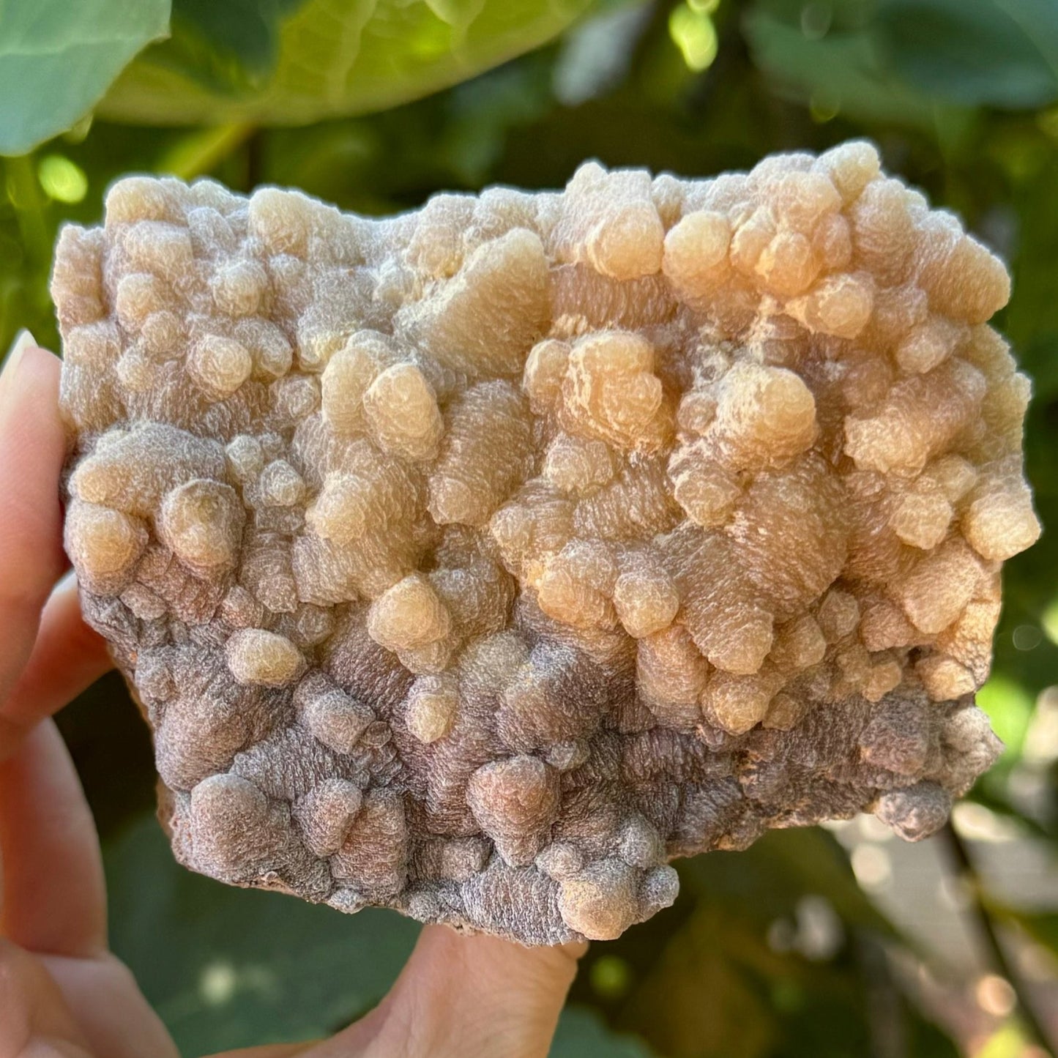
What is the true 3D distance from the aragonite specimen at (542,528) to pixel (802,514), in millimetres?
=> 27
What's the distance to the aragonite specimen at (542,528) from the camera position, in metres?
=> 0.161
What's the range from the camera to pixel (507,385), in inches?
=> 6.5
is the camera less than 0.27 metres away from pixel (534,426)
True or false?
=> true
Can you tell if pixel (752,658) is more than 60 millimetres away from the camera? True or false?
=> true
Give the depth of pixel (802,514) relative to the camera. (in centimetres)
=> 15.9
